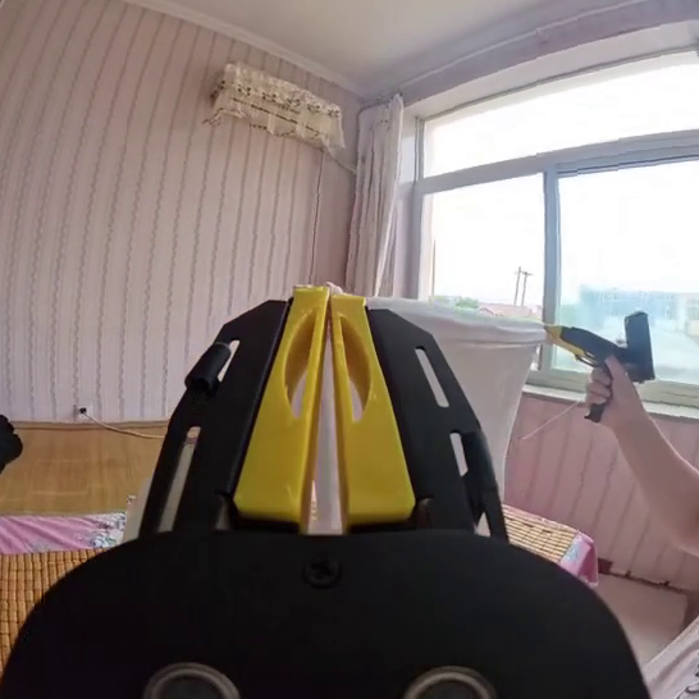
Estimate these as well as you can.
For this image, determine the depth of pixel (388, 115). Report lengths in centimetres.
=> around 242.9 centimetres
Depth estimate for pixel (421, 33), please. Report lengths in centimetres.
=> around 189.3 centimetres
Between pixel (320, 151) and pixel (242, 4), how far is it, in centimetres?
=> around 124.6 centimetres
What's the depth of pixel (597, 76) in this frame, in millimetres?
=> around 1538 millimetres
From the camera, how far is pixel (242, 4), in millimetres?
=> around 1585 millimetres
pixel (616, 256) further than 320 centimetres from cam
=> no
